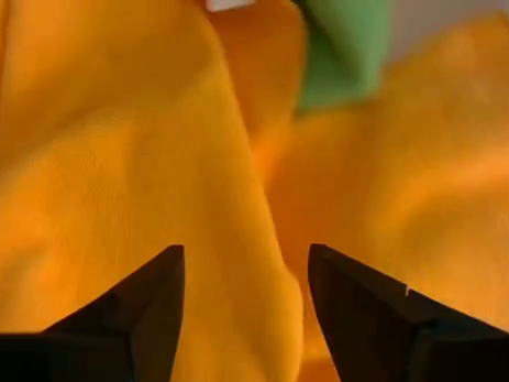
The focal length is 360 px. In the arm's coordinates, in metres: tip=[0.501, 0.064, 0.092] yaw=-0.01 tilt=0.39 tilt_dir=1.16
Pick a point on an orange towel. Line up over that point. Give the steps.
Orange towel: pixel (79, 165)
Spot straight below the gripper: (225, 242)
Gap right in the picture ~ -0.062 m
Gap up in the picture ~ 0.033 m
Picture right, in the arm's axes = (cos(yaw), sin(yaw)) = (cos(-0.01), sin(-0.01)) = (1.000, -0.010)
Picture up, in the arm's axes = (-sin(yaw), cos(yaw)) = (0.010, 1.000)
Move = gap right * picture right + gap up * picture up = -0.062 * (1.000, -0.010) + 0.033 * (0.010, 1.000) = (-0.062, 0.034) m
Target = tip + move = (0.501, 0.064) + (-0.062, 0.034) = (0.439, 0.098) m
Distance to move = sqrt((-0.062)**2 + 0.034**2) = 0.071 m
Already lined up (within 0.02 m)? 0.071 >= 0.02, so no
